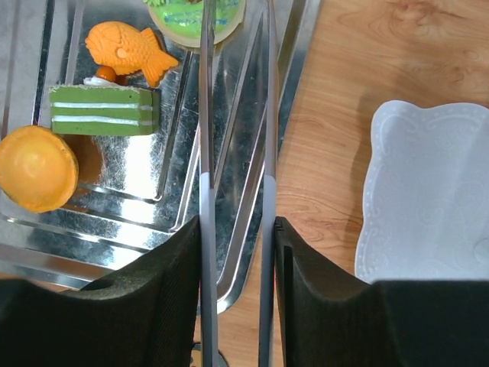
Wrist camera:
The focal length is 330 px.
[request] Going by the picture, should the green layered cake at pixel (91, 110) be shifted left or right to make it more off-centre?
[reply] left
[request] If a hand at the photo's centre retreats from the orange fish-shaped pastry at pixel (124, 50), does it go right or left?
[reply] right
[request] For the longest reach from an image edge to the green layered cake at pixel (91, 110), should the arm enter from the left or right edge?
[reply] right
